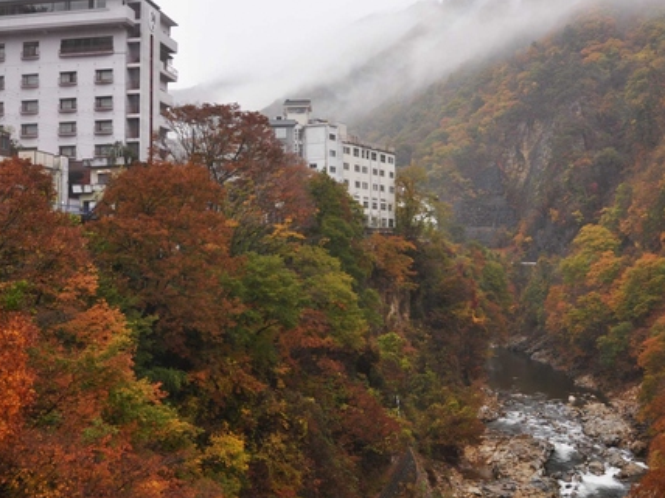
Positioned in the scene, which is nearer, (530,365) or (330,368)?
(330,368)

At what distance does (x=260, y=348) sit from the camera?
2850 centimetres

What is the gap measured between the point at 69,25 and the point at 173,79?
8.04 meters

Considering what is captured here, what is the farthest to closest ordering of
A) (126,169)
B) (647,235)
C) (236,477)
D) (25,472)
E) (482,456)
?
(647,235) > (482,456) > (126,169) > (236,477) > (25,472)

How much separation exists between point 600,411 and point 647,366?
7.86 meters

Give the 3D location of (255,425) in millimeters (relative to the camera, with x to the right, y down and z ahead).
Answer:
(-2516, 5754, 26384)

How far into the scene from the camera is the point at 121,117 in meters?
49.7

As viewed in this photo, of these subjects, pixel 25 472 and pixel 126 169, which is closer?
pixel 25 472

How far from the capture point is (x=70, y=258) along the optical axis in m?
20.9

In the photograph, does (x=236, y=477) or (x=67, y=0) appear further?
(x=67, y=0)

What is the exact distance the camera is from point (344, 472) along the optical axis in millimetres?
30210

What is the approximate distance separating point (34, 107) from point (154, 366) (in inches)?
1277

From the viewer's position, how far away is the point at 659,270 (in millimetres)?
58599

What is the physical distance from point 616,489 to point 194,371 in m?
23.4

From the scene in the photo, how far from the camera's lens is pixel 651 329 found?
52.5m

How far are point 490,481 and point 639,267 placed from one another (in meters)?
27.8

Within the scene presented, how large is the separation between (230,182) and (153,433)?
18.1 metres

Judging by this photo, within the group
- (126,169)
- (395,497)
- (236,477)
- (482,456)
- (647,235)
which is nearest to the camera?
(236,477)

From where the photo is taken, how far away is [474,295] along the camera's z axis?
67565 millimetres

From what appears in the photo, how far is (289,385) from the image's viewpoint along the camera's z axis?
31.0 metres

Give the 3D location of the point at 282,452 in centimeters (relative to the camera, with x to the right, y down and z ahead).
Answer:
(-166, 662, 2647)

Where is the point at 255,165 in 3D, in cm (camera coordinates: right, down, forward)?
(-351, -382, 3621)

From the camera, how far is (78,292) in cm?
2037
